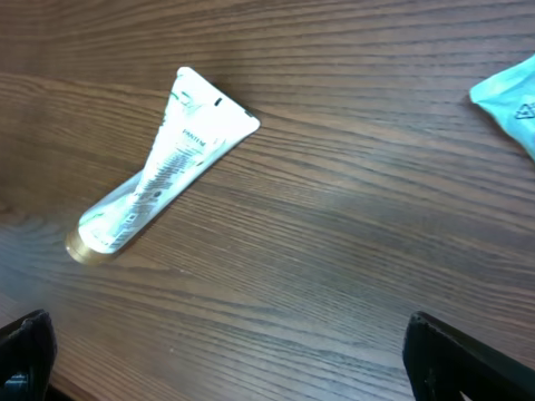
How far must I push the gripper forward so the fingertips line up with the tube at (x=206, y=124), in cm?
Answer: 21.1 centimeters
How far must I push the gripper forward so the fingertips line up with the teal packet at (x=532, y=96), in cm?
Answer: 13.5 centimeters
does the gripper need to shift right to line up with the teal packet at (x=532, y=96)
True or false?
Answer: True
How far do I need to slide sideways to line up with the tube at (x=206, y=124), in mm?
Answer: 18 millimeters to the left
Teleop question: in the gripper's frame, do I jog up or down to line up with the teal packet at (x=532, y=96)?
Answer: Up
